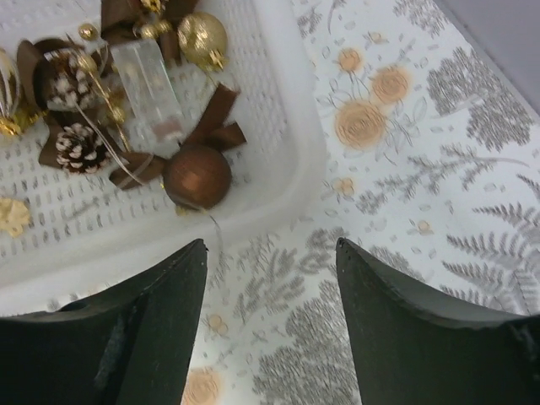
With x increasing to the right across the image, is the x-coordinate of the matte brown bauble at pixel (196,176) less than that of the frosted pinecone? no
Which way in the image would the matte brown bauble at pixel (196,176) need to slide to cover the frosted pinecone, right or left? left
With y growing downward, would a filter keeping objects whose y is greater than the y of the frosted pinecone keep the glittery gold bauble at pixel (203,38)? no
